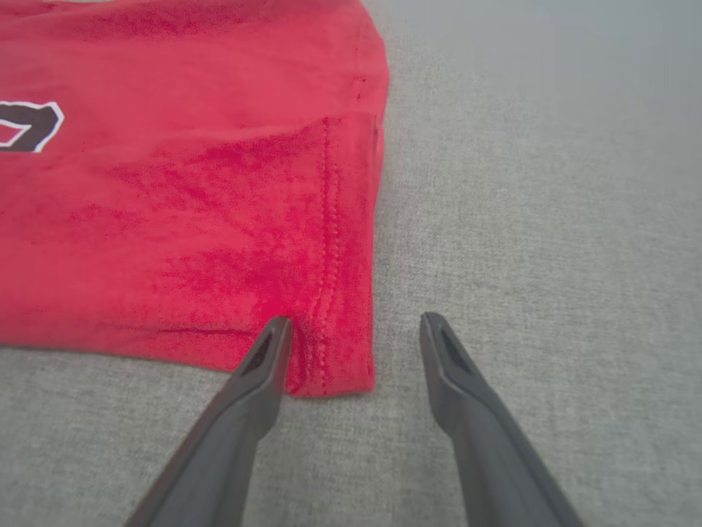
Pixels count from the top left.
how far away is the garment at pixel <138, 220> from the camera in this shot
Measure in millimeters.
About 128 mm
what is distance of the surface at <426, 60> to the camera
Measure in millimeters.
About 211 mm
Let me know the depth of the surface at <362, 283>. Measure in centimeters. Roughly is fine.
About 11 cm
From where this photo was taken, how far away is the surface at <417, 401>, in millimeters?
About 99 mm
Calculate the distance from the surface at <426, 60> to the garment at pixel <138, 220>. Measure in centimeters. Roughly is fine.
About 17 cm
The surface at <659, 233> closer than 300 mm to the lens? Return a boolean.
True
